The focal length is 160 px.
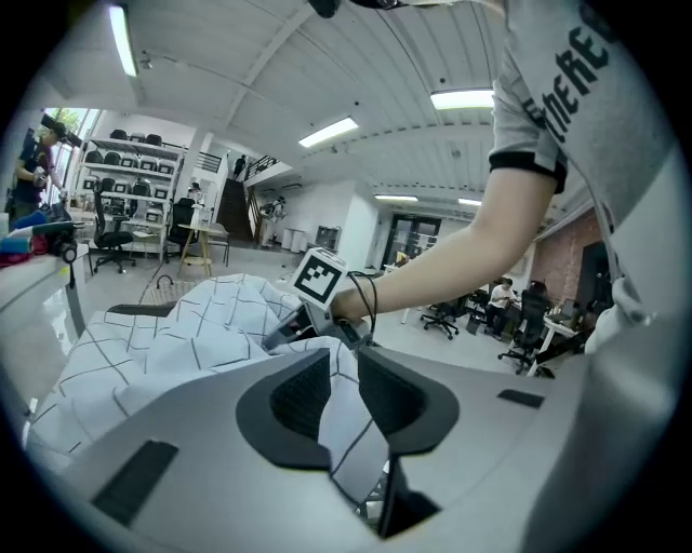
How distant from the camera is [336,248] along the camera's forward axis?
460.2 cm

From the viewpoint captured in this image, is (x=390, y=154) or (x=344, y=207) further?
(x=344, y=207)

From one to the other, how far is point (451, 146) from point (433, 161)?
2.031 feet

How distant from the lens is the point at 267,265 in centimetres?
381.4

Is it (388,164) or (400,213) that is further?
(400,213)

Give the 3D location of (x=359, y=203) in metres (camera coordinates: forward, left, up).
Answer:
(4.646, -0.472, 2.012)

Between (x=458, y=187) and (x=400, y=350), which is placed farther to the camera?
(x=458, y=187)

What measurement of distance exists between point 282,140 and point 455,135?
3444mm

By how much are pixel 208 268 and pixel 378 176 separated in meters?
4.378

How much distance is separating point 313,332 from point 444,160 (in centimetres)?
366.1

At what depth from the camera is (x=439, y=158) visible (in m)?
2.447

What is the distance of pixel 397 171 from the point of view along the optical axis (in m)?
3.452

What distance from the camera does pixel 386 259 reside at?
6112mm

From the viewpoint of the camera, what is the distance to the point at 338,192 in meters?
4.672

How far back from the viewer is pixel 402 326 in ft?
7.519

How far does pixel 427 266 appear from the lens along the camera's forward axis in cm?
22.7

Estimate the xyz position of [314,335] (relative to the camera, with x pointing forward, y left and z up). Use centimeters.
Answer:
(26.1, 5.0, -10.8)
